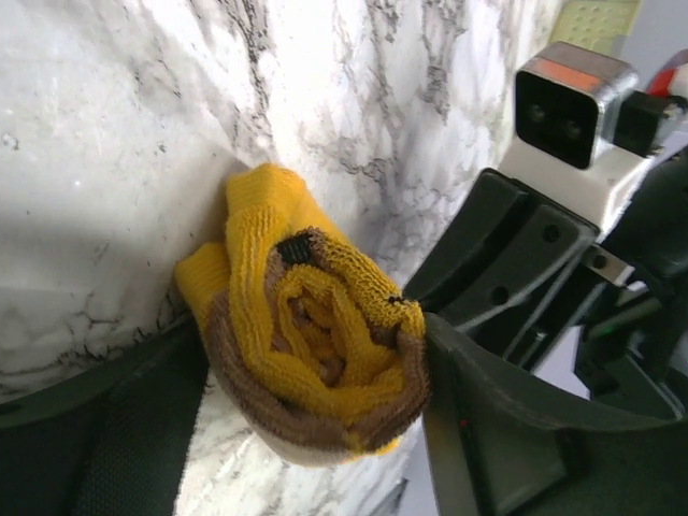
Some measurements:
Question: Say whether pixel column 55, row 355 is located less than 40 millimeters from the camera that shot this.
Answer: nope

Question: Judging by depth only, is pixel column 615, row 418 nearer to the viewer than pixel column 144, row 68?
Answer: yep

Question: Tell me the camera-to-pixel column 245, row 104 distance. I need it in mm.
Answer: roughly 131 millimeters

